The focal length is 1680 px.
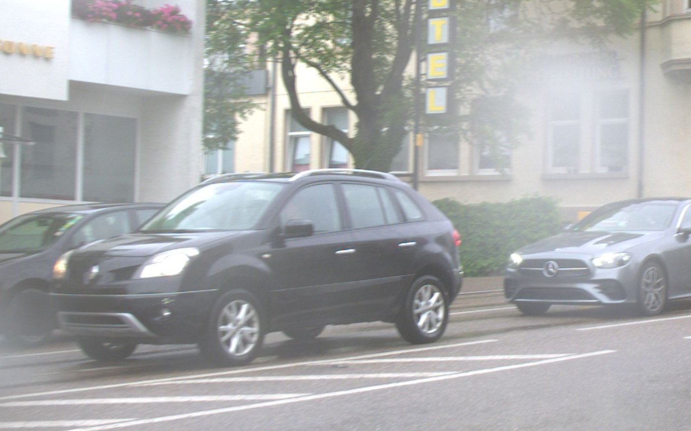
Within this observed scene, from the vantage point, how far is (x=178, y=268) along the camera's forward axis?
13984mm

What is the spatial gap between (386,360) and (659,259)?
6.54 m

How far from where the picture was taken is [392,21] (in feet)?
124

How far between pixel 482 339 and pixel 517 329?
143 cm

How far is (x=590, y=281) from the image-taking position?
19.6 m

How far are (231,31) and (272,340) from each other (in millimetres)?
26681

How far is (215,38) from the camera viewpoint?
33.1m

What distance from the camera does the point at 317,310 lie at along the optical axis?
14.9 m

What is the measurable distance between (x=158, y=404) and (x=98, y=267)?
3187mm

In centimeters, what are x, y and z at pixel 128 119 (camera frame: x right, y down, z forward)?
(-445, -197, 3454)

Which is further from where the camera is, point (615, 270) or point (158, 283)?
point (615, 270)

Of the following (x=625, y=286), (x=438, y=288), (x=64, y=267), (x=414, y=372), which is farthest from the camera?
(x=625, y=286)

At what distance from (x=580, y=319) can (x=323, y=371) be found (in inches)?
266

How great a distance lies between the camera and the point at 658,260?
64.6ft

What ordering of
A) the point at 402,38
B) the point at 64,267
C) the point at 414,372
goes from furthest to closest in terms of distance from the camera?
the point at 402,38 > the point at 64,267 > the point at 414,372

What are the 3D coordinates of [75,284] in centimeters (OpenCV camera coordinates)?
(-228, 59, 1428)

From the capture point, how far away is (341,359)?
47.1 feet

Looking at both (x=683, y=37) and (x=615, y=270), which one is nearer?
(x=615, y=270)

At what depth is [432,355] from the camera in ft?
47.9

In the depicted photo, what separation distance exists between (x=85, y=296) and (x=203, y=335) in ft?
3.42

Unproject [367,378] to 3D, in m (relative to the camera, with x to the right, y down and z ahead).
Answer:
(0.16, 1.24, 12.80)

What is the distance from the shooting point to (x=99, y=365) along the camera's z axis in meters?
14.2

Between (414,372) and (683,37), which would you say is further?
(683,37)
